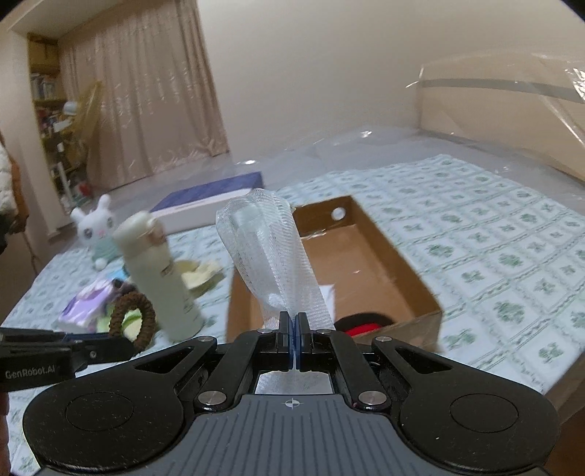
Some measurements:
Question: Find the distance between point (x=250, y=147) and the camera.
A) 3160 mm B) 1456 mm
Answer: B)

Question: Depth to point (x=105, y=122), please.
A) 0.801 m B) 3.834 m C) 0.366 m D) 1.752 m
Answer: D)

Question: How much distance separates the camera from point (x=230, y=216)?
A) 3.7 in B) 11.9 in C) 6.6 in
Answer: C)

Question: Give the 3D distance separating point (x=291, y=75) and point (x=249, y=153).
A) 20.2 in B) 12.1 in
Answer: A)

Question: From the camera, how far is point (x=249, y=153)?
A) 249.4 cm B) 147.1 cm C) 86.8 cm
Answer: B)

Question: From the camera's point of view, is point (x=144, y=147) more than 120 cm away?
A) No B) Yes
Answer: B)

